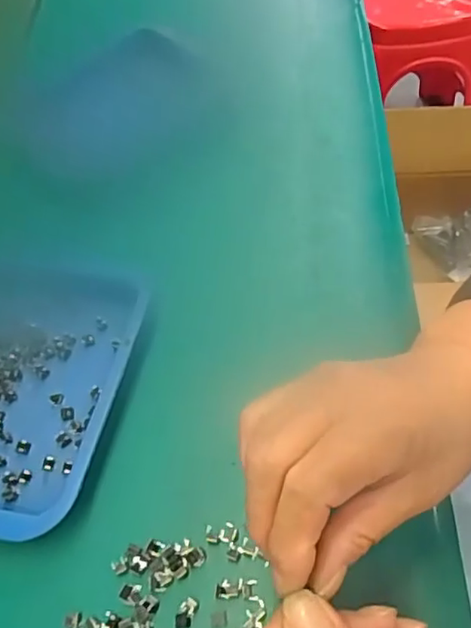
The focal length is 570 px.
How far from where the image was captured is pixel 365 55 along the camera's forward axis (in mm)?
461

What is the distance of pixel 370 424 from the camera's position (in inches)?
7.93

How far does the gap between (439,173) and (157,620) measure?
1.01 meters

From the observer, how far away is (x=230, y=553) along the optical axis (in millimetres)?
289

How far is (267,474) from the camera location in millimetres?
205

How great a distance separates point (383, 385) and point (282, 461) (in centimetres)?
4.8

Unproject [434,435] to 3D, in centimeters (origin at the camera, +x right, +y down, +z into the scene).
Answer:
(7.7, 4.6, 21.1)

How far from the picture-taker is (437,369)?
0.778 feet

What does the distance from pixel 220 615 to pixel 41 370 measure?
17.0 cm

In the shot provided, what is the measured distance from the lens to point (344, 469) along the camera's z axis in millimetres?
195

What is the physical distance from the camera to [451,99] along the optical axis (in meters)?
1.44

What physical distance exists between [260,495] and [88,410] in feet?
0.52

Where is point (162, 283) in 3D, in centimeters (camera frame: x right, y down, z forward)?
(-4.4, -2.1, 38.1)

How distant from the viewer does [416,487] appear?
0.708ft

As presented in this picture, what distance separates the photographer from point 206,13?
0.52 meters

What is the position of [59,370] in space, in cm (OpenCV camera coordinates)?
(-9.9, 3.2, 35.7)
